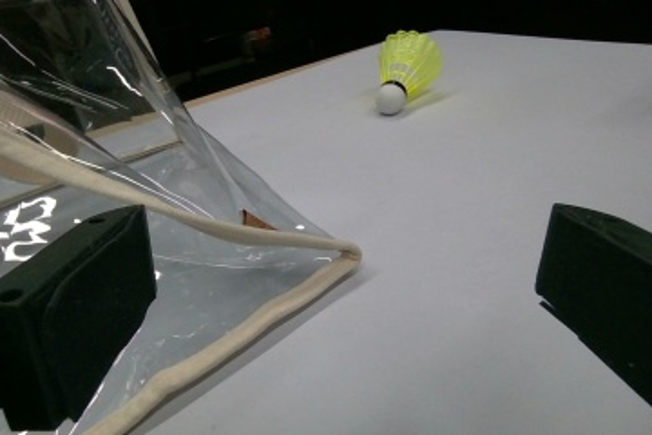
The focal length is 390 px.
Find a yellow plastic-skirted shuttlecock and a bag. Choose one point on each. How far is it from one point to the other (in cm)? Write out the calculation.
Yellow plastic-skirted shuttlecock: at (410, 55), depth: about 37.0 cm
Bag: at (69, 135), depth: about 18.3 cm
Difference across the image: about 23.3 cm
Depth difference = 37.0 - 18.3 = 18.7 cm
Straight-line distance = sqrt(difference across the image^2 + depth difference^2) = sqrt(23.3^2 + 18.7^2) = 29.9 cm
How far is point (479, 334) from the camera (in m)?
0.161
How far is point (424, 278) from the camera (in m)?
0.190
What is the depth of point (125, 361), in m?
0.158
